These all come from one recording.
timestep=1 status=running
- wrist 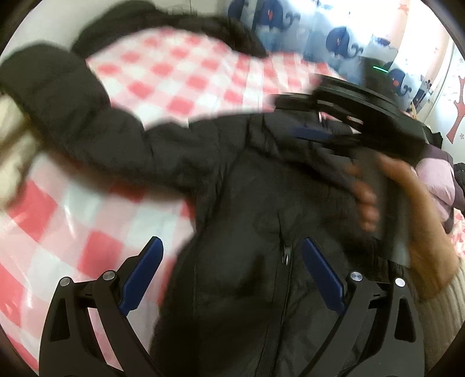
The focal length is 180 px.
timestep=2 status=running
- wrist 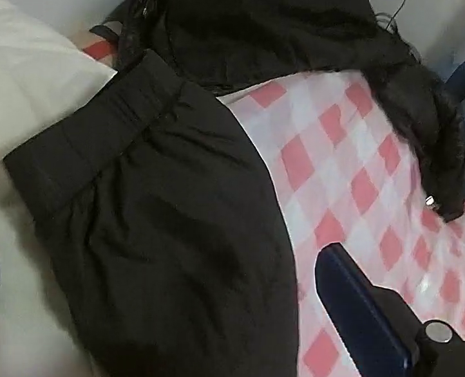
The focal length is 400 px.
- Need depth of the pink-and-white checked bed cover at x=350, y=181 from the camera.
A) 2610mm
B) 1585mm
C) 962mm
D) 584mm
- D) 584mm
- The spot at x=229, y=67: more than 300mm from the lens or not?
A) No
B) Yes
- B) Yes
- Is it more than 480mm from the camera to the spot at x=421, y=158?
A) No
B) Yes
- B) Yes
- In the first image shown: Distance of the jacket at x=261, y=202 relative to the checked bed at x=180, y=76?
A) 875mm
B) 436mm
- B) 436mm
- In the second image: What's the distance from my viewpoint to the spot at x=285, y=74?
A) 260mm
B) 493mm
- B) 493mm
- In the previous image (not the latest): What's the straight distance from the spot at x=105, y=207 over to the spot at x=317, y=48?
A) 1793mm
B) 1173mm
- B) 1173mm
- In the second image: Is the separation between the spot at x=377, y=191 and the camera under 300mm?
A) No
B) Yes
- A) No
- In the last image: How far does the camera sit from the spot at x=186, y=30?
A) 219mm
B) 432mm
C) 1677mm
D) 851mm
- B) 432mm
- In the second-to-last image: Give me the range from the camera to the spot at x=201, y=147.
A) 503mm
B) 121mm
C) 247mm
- C) 247mm
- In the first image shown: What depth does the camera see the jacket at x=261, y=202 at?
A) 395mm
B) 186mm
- B) 186mm
